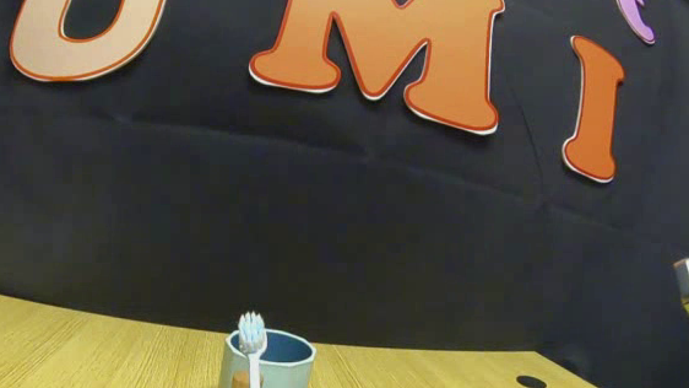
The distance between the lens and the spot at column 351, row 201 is 0.59 metres.
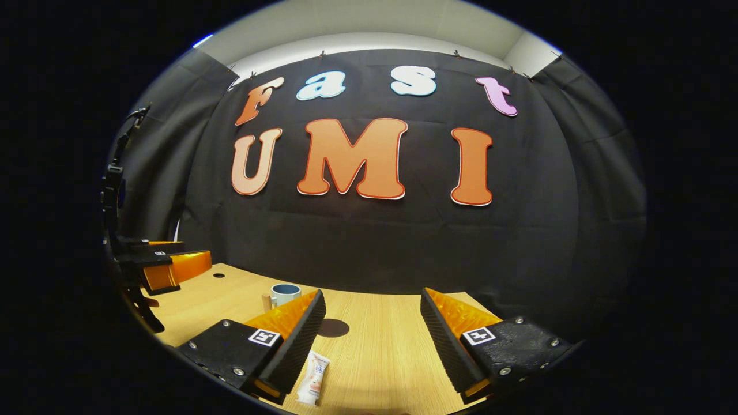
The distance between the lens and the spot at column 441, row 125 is 0.45 metres.
